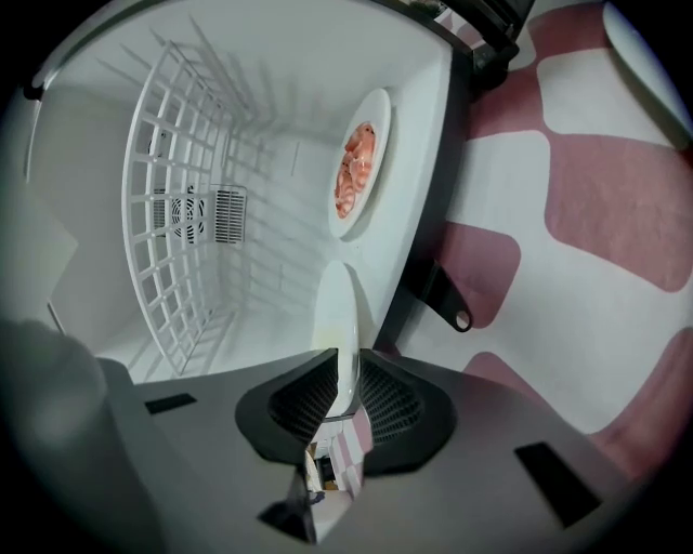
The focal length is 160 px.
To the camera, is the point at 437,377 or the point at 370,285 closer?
the point at 437,377

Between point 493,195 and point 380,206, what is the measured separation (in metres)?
0.08

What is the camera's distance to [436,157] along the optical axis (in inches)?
3.10

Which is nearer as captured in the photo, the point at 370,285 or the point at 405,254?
the point at 405,254

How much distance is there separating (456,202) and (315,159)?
0.23 metres

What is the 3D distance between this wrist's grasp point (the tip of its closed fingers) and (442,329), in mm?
85

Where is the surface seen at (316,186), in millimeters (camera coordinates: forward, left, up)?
(254, 51, 145)

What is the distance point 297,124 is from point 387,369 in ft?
1.04

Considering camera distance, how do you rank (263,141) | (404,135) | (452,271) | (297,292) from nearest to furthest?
1. (404,135)
2. (452,271)
3. (263,141)
4. (297,292)

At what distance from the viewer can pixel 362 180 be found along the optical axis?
0.13m

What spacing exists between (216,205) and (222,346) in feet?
0.76

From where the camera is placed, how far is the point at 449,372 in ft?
0.23

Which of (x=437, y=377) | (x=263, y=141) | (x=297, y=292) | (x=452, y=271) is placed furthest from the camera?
(x=297, y=292)

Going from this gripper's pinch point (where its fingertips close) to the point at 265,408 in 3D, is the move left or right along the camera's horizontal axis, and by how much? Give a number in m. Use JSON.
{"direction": "left", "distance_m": 0.023}

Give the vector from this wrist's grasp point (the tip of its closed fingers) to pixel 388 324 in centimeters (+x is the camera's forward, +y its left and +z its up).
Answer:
(1.7, -3.9, 1.3)

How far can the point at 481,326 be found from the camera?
8.9 cm

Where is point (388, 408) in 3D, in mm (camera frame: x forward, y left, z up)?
(77, -23, -78)

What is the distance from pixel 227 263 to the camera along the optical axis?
264 millimetres

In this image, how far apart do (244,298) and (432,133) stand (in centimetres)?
36.7

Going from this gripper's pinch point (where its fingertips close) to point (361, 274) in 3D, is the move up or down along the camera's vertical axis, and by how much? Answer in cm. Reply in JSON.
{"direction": "up", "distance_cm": 5.2}

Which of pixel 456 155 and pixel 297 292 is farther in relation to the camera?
pixel 297 292

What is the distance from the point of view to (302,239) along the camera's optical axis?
284 millimetres

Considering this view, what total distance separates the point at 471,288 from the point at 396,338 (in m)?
0.07

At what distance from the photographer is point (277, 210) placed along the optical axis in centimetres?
25.4

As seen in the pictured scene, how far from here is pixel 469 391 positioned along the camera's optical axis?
0.05 m

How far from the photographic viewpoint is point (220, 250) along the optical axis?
252 millimetres

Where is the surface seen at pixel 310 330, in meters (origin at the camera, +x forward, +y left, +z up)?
(0.304, 0.072, -0.112)
